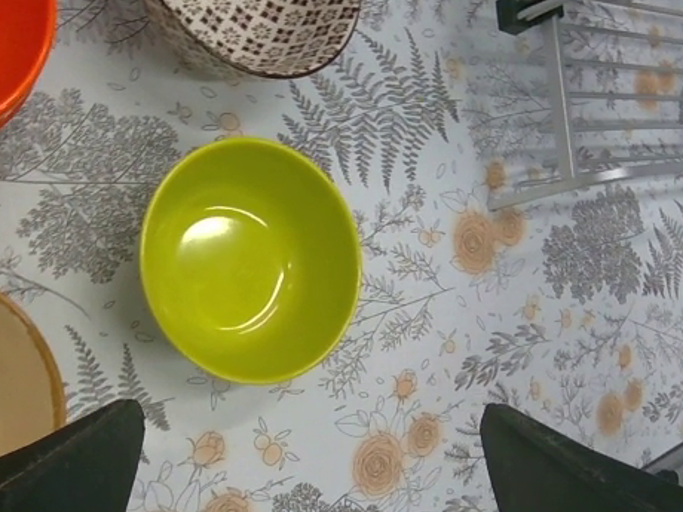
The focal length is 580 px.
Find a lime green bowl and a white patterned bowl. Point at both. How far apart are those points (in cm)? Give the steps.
Lime green bowl: at (250, 250), depth ≈ 31.2 cm
White patterned bowl: at (227, 28), depth ≈ 30.1 cm
Gap across the image ≈ 11.4 cm
Depth gap = 31.2 - 30.1 = 1.1 cm
Straight-line distance = sqrt(gap across the image^2 + depth gap^2) = sqrt(11.4^2 + 1.1^2) = 11.5 cm
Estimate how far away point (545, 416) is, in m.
0.46
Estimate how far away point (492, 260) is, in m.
0.42
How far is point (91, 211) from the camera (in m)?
0.28
